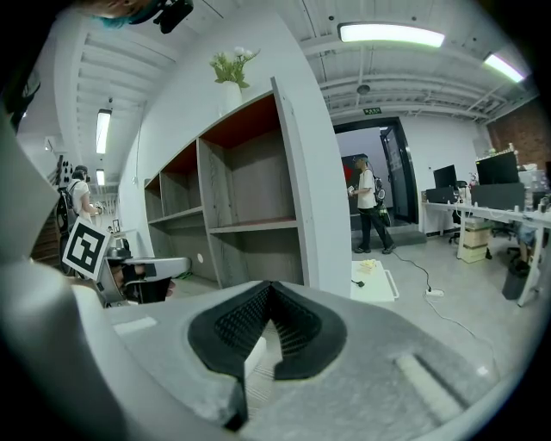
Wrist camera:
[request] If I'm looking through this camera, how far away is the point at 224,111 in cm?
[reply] about 29.1cm
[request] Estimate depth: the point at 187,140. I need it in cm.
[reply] about 52.8cm
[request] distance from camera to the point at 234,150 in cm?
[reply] about 41.2cm
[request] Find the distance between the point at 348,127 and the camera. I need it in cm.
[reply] about 247.3cm
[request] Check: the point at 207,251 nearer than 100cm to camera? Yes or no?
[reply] yes
